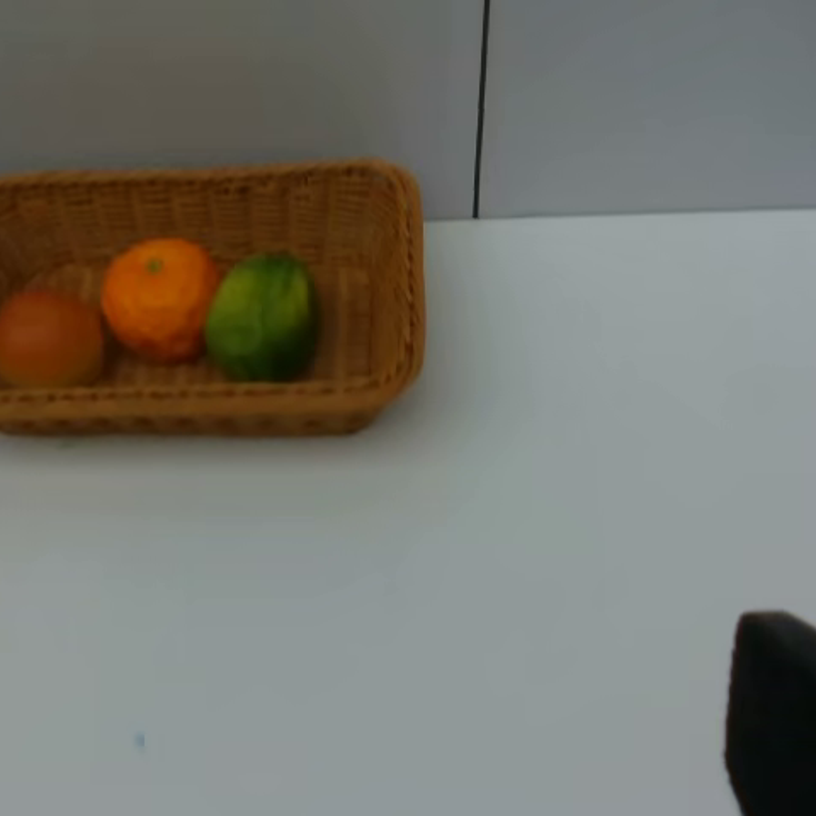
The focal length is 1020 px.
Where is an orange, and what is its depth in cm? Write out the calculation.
Position in the image: (162, 281)
Endpoints: (144, 357), (171, 238)
Size in pixels = √((171 − 144)² + (357 − 238)²) = 122 px
Physical size ≈ 7.3 cm
Distance from the camera = focal length × physical size ÷ size in pixels = 1020 × 7.3 ÷ 122 = 61.0 cm
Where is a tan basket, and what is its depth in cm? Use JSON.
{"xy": [45, 230], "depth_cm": 67.6}
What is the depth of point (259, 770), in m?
0.476
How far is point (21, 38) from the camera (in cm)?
60.1
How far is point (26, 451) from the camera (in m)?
0.612
